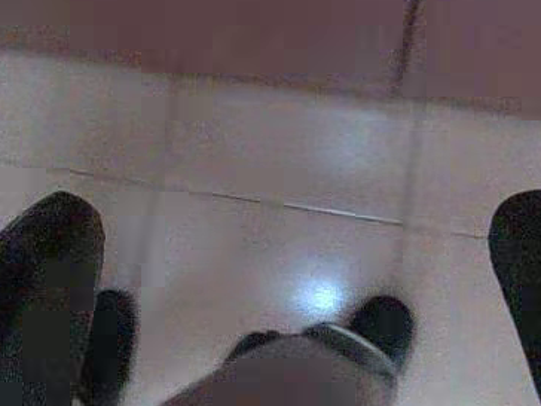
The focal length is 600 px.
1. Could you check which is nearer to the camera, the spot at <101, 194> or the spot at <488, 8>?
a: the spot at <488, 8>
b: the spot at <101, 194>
a
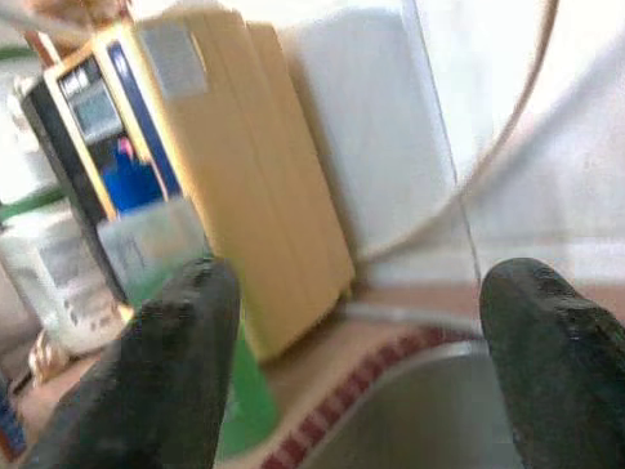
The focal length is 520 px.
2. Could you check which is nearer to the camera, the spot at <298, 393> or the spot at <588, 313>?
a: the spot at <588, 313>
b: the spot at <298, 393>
a
